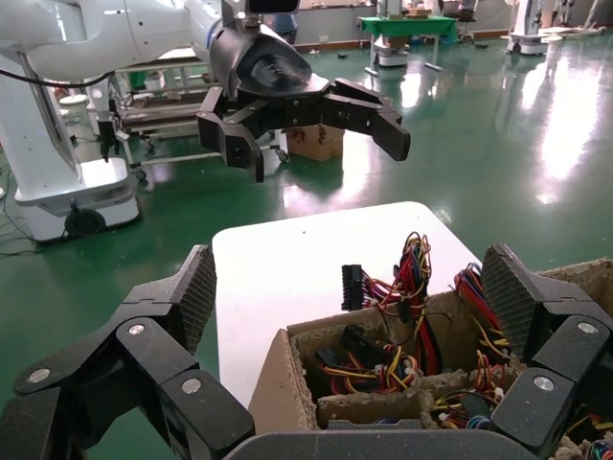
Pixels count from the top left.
The 3D distance between point (x=429, y=89) and point (x=370, y=186) comes to 8.0 ft.
Comparing point (x=546, y=79) and point (x=370, y=186), the smaller distance from the camera belongs to point (x=370, y=186).
Point (x=318, y=207) is at a depth of 8.4 ft.
